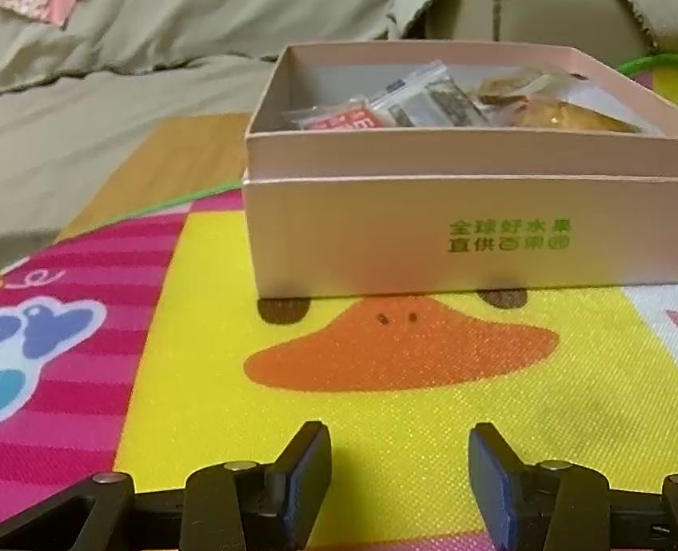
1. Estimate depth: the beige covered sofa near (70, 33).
998 millimetres
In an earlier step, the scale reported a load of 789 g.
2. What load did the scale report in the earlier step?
789 g
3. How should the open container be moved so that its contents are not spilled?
Keep it level and upright.
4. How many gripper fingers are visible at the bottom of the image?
There are two gripper fingers visible.
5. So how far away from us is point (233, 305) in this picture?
228 millimetres
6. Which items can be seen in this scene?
Box, small packets, cartoon mat, beige fabric, gripper fingers.
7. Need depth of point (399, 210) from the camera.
207 millimetres
